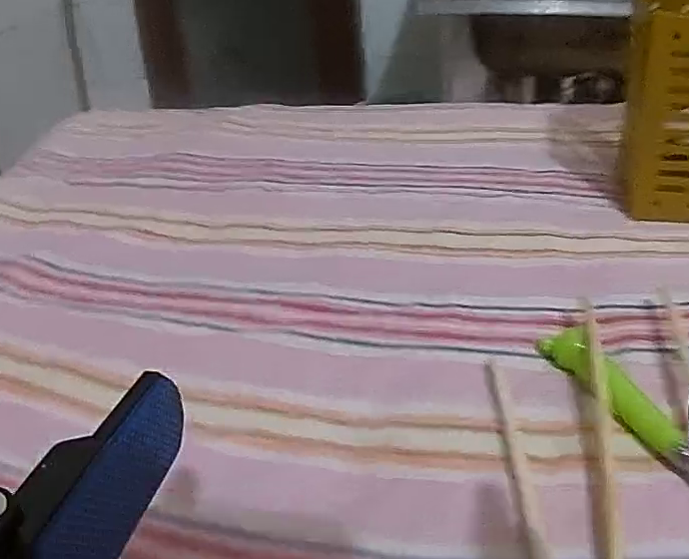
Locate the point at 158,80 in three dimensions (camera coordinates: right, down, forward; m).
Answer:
(-0.575, -0.580, 1.735)

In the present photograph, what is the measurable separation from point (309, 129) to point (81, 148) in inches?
7.99

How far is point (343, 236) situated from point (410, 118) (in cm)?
18.3

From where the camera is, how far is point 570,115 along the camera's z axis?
465 millimetres

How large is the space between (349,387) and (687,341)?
15.4cm

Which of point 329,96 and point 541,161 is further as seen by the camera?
point 329,96

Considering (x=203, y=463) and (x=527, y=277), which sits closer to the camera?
(x=203, y=463)

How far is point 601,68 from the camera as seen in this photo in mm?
1062

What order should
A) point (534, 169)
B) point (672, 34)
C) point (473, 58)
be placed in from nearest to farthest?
point (672, 34)
point (534, 169)
point (473, 58)

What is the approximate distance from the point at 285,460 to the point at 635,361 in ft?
0.509

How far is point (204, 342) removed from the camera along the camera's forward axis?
0.290 metres

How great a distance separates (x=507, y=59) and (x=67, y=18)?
1315mm

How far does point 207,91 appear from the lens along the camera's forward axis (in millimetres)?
1756

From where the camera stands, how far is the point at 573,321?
0.278 meters

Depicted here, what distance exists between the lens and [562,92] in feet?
3.835

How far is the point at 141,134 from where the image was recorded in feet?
1.676

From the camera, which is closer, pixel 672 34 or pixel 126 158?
pixel 672 34

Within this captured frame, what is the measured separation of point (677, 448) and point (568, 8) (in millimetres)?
921

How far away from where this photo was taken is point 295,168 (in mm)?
434

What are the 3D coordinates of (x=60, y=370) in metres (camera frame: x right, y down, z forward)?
(-0.140, 0.047, 0.279)

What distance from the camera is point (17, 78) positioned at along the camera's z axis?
143.0 cm

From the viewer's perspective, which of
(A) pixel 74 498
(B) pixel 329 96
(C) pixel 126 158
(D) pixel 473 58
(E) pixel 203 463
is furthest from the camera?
(B) pixel 329 96

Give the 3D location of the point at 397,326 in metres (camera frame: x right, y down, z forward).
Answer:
(0.025, 0.022, 0.289)
